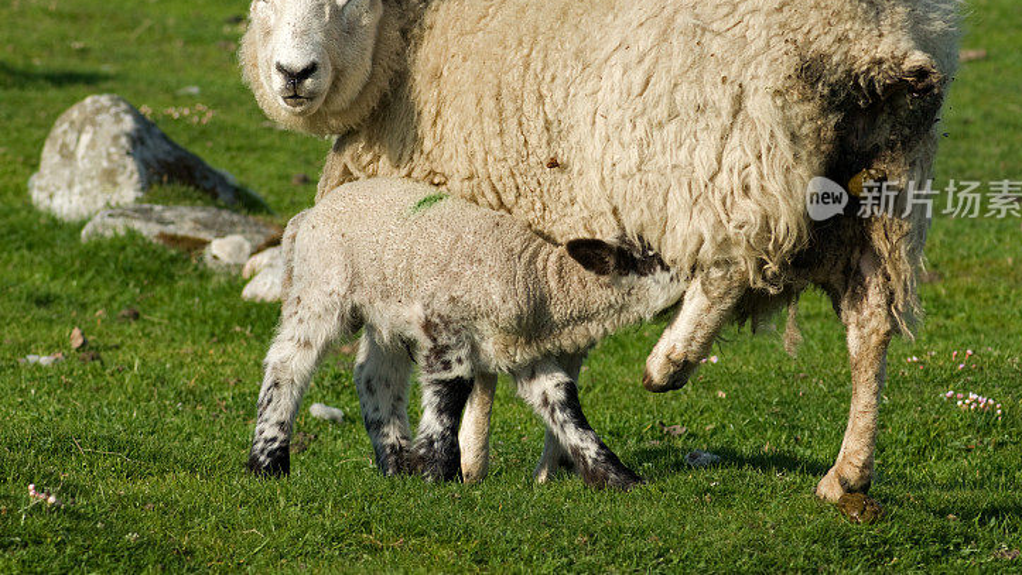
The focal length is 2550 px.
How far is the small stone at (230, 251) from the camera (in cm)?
2182.8
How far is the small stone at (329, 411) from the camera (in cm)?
1637.5
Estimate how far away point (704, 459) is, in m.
13.91
